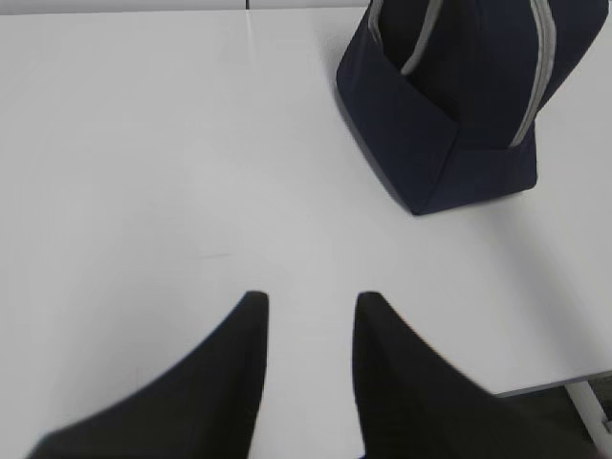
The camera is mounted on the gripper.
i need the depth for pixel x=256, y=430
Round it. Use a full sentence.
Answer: The camera is separated from pixel x=256, y=430 by 0.33 meters.
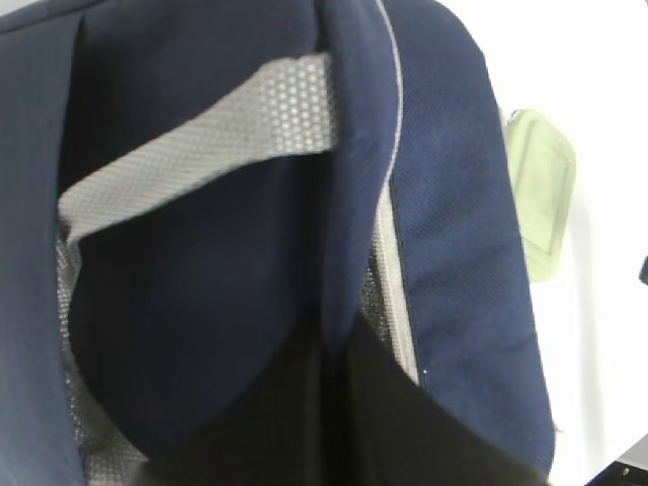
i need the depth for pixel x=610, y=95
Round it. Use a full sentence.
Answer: The camera is separated from pixel x=610, y=95 by 0.63 meters.
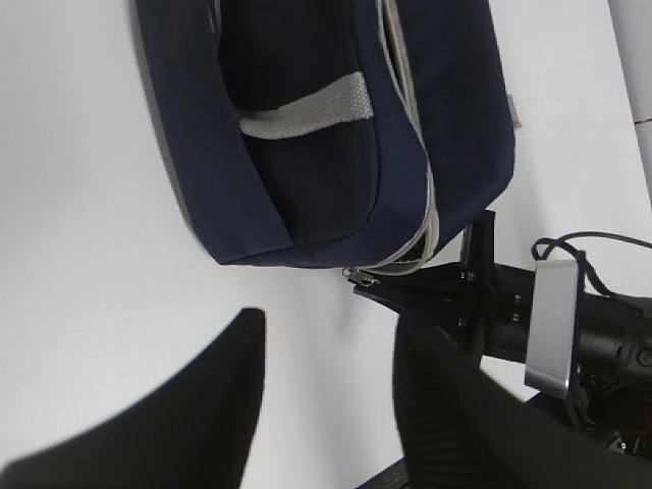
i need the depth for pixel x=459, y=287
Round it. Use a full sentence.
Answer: The camera is separated from pixel x=459, y=287 by 0.35 meters.
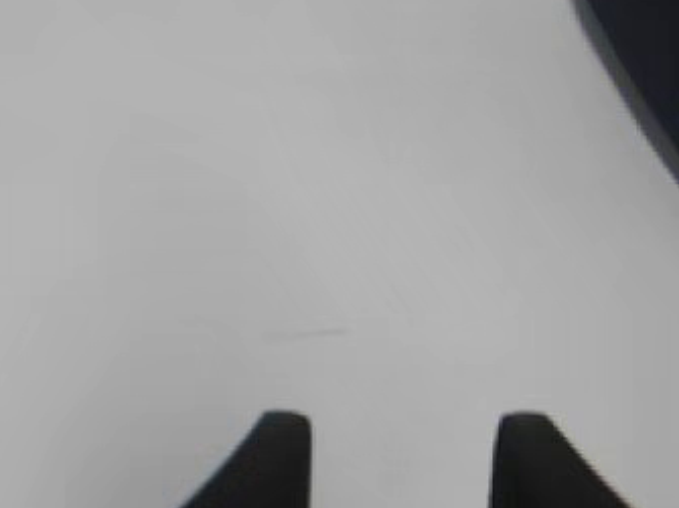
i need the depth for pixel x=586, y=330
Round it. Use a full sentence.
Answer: The camera is separated from pixel x=586, y=330 by 0.42 meters.
